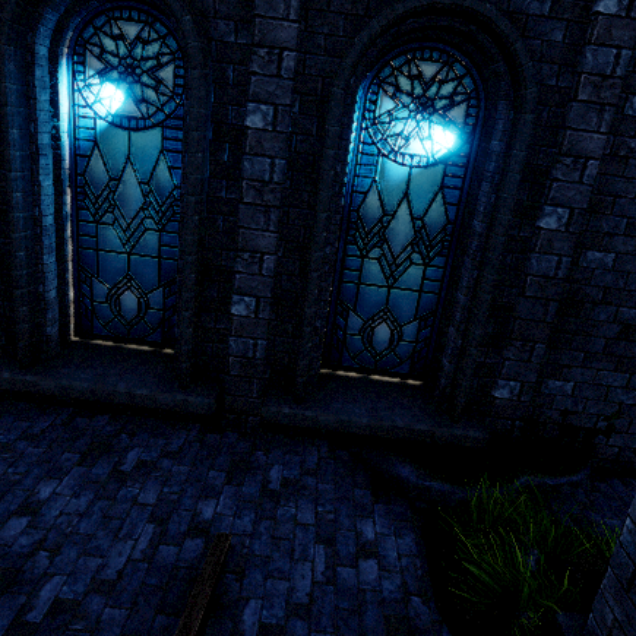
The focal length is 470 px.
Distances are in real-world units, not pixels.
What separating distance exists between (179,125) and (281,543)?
13.7 feet

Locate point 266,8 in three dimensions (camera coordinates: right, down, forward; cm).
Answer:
(-46, -277, 390)

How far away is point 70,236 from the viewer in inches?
207

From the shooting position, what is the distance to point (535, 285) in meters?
4.82

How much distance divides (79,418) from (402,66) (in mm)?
5223

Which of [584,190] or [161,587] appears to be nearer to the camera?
[161,587]

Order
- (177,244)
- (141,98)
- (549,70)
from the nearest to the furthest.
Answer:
(549,70), (141,98), (177,244)

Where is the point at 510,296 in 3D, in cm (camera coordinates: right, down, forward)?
(205, -26, 494)

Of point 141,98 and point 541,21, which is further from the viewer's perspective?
point 141,98

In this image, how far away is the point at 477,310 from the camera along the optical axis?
187 inches

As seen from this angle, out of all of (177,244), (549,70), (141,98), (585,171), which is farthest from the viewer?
(177,244)

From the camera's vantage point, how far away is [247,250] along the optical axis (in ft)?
15.7

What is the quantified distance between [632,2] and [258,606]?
19.2 feet

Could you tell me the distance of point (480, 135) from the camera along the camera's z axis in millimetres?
4678

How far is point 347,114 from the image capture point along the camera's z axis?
4.23 metres

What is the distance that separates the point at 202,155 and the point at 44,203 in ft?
5.82

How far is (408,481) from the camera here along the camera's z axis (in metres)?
4.98

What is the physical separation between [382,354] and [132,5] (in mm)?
4577

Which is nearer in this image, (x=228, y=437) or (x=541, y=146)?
(x=541, y=146)

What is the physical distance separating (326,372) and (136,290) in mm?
2447

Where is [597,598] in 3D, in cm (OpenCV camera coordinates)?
(182, 180, 326)

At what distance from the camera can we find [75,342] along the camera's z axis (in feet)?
18.6

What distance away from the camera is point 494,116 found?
4.51 m
